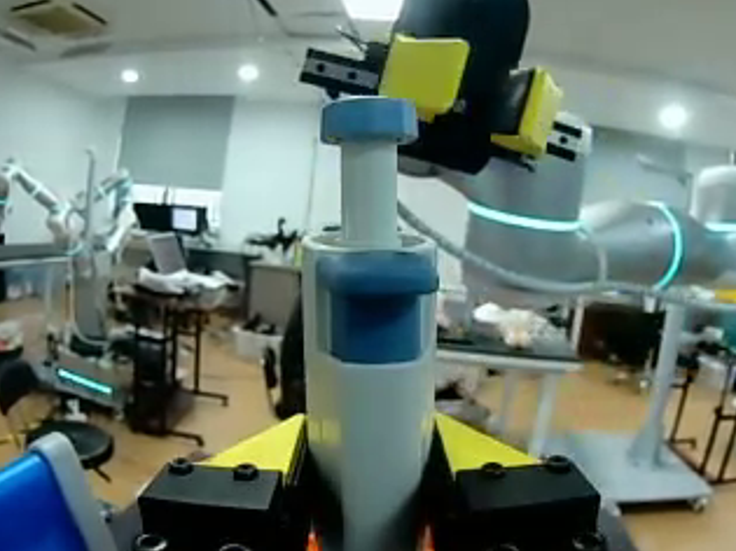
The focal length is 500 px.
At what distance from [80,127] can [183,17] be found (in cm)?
275.3

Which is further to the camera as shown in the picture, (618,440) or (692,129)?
(692,129)

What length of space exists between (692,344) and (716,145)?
13.290 feet

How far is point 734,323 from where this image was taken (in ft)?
6.91

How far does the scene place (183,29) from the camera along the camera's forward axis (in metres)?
3.48

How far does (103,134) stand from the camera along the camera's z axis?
552.2 cm

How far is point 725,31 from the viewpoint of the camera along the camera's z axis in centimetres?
228.7

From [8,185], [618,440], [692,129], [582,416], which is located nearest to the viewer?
[8,185]

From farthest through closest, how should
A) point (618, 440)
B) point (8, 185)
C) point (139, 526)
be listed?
point (618, 440), point (8, 185), point (139, 526)

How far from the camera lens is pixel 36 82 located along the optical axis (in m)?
4.17

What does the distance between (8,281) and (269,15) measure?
3.81 meters

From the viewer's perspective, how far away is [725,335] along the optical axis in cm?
218.3

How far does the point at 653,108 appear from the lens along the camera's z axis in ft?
13.23

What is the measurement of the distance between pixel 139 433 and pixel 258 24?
302.5cm

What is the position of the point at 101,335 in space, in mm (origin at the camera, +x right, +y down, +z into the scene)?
(-1532, 370, 2567)

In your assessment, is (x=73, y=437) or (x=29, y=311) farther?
(x=29, y=311)

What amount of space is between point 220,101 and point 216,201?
47.05 inches

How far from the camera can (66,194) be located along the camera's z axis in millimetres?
4970

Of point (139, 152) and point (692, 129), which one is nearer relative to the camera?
point (692, 129)

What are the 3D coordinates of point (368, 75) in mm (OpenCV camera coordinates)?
(0, -91, 214)

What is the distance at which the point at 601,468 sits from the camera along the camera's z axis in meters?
2.15

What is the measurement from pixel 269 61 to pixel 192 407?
3.02 metres

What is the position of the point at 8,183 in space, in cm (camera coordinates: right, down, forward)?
(-193.3, -45.3, 212.0)
